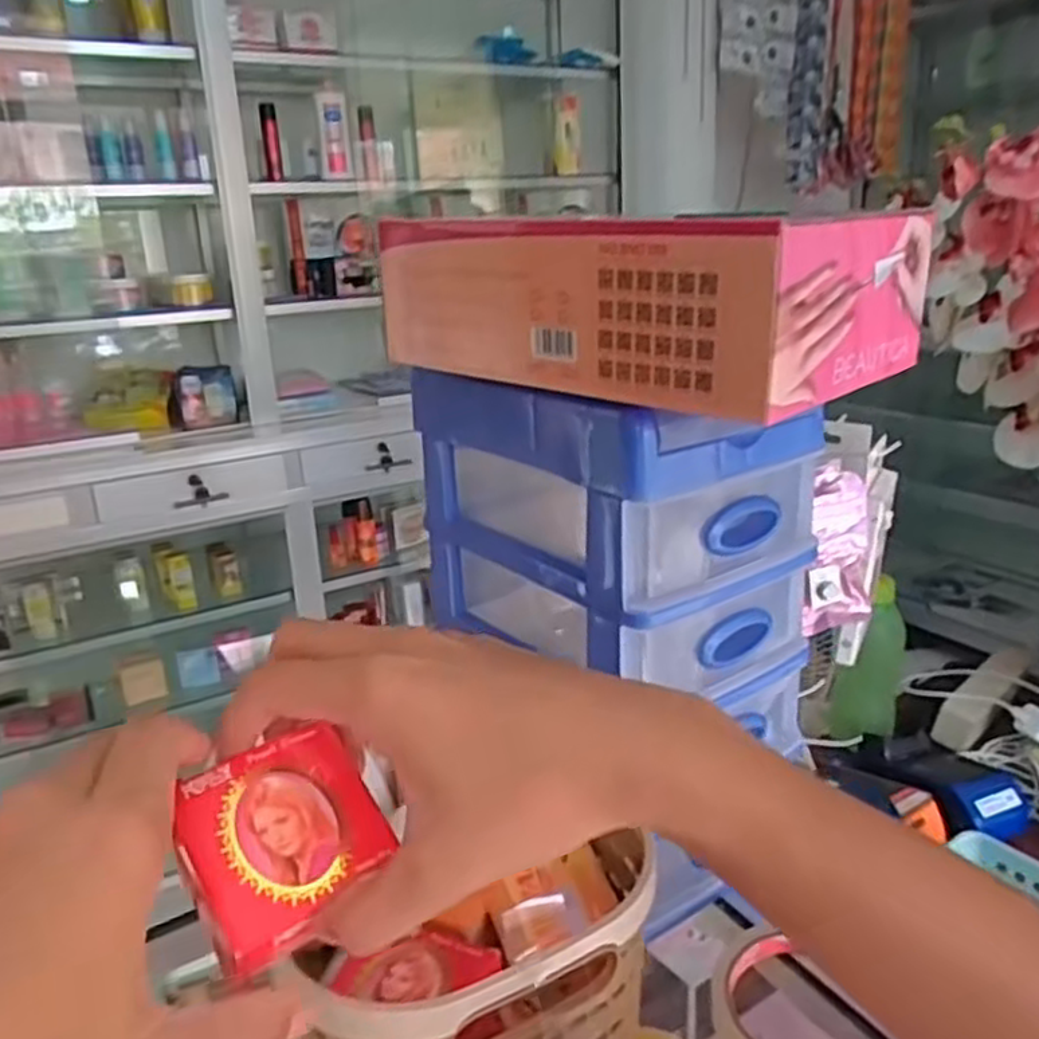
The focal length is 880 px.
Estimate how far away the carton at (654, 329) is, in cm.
39.1
